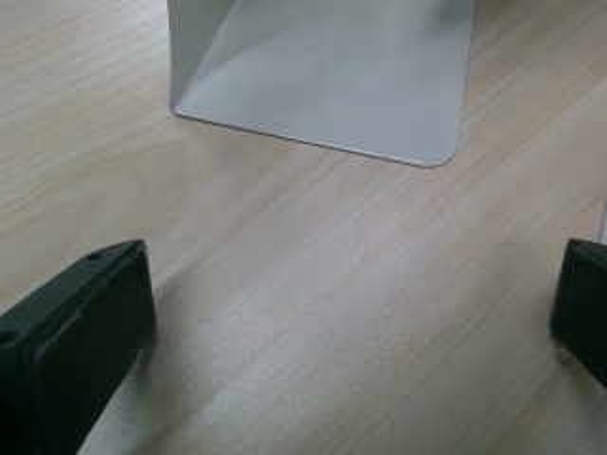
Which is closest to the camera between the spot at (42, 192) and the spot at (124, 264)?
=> The closer one is the spot at (124, 264).
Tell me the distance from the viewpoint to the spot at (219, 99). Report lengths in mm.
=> About 130 mm from the camera.
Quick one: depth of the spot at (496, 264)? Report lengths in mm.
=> The spot at (496, 264) sits about 104 mm away.
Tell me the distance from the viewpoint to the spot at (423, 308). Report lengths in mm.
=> 99 mm.
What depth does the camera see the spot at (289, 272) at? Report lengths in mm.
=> It's 104 mm away.
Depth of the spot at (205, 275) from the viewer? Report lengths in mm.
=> The depth is 104 mm.
